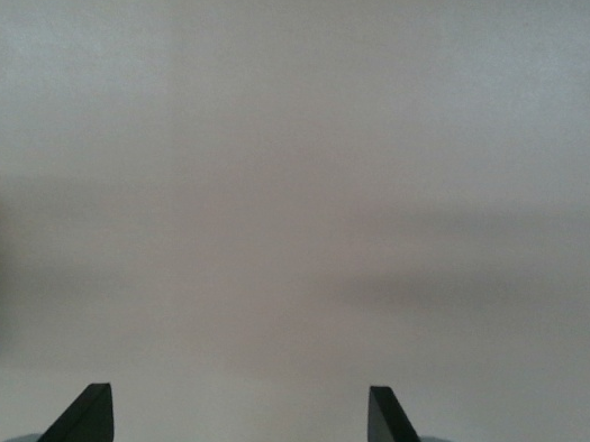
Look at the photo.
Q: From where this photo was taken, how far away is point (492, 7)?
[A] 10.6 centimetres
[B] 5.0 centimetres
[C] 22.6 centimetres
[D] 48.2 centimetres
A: D
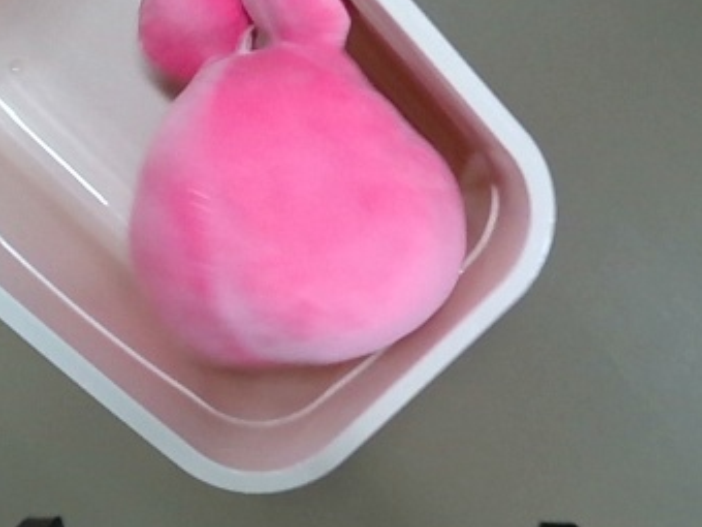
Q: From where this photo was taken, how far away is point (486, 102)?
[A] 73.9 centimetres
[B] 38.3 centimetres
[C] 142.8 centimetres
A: B
